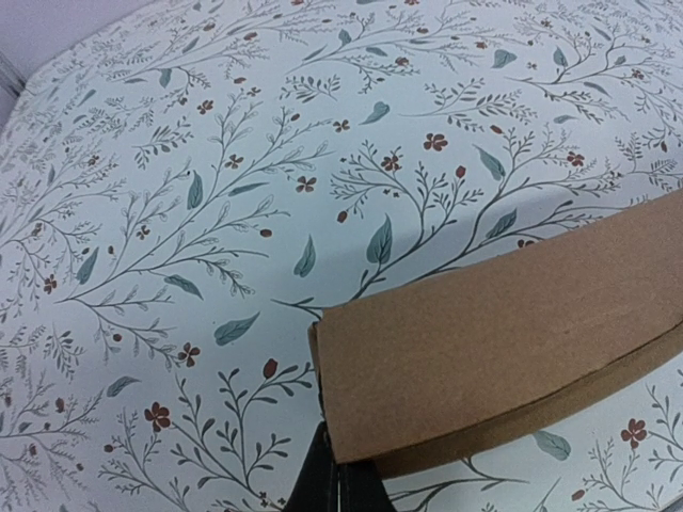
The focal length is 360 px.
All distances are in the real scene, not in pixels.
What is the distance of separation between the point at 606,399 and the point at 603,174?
6.01 inches

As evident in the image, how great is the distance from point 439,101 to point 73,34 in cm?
60.8

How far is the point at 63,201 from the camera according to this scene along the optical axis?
0.28m

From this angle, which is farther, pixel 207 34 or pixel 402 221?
pixel 207 34

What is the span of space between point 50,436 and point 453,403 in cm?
29.3

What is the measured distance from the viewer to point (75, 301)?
234 mm

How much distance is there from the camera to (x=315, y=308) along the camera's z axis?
20.4cm

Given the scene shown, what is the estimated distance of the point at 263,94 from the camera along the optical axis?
11.12 inches

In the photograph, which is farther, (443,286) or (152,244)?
(152,244)

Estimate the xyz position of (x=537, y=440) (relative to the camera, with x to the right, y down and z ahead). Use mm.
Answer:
(106, 100, 155)

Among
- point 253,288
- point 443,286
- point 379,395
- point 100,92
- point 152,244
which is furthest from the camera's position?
point 100,92

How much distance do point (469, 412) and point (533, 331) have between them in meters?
0.03

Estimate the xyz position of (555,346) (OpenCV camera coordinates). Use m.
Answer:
(0.052, 0.023, 0.075)

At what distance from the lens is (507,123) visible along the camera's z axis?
23.5cm

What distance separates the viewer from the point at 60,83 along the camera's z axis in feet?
1.27

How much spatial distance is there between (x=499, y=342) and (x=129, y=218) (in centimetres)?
27.1

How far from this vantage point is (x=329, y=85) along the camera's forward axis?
0.27 m

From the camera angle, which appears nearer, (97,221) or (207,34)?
(97,221)

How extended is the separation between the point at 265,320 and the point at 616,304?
0.18 meters

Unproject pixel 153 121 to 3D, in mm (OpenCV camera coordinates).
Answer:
(-173, -122, 297)

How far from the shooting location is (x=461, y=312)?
0.10 m

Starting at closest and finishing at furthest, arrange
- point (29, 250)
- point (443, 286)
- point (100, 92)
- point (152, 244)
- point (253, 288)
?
1. point (443, 286)
2. point (253, 288)
3. point (152, 244)
4. point (29, 250)
5. point (100, 92)

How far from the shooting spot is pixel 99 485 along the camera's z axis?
0.574 feet
